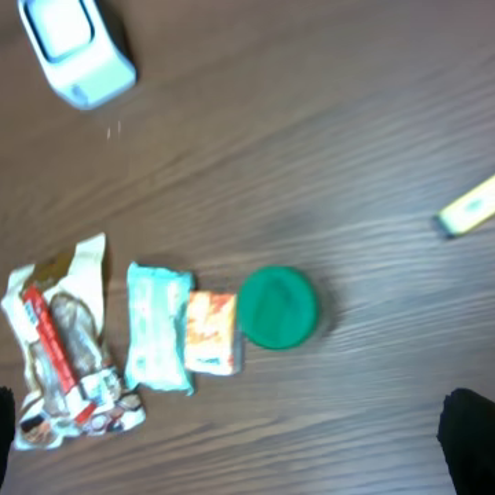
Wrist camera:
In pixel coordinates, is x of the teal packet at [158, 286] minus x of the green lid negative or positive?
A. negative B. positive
A
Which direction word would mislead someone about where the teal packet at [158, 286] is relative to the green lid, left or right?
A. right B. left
A
